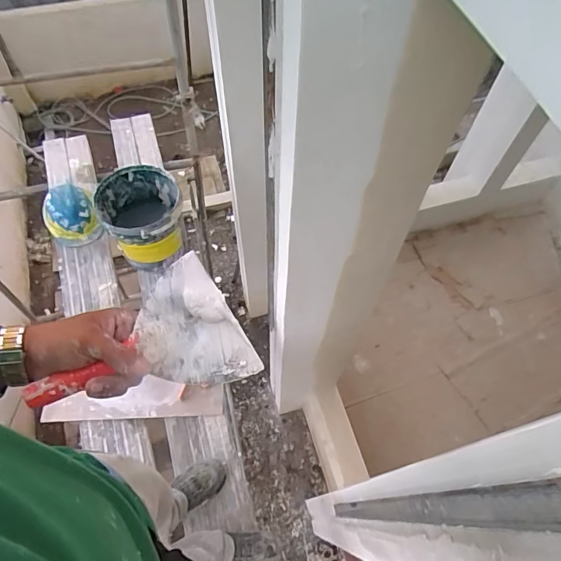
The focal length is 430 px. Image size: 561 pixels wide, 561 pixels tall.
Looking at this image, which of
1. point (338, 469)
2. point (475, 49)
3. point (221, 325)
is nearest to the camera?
point (221, 325)

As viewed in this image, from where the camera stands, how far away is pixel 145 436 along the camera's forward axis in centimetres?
144.8

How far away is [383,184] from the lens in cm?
104.5

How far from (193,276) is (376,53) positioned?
19.06 inches

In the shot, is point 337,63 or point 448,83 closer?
point 337,63

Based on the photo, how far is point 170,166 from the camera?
2157mm

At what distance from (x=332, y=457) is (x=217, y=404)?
1412 mm

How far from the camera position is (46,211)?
1737 mm

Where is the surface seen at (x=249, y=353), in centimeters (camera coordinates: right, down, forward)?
(-3.1, 7.2, 42.4)

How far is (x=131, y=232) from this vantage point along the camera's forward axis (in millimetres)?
1513

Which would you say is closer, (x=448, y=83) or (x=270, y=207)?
(x=448, y=83)

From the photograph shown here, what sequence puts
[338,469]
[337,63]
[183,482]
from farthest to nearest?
1. [338,469]
2. [183,482]
3. [337,63]

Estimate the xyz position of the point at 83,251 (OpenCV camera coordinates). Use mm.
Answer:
(-848, -125, 1861)

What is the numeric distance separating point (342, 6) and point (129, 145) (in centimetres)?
180.9

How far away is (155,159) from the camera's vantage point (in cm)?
209.7

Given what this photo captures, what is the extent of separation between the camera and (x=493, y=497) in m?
0.416

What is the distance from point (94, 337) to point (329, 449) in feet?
8.151

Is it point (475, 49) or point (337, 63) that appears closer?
point (337, 63)

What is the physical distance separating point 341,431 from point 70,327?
2412mm

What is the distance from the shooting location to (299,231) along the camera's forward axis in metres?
1.194

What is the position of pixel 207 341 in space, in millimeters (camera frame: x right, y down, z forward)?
(-73, 61, 431)

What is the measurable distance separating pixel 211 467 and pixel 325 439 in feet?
4.611

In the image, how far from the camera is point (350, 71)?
70.3 cm
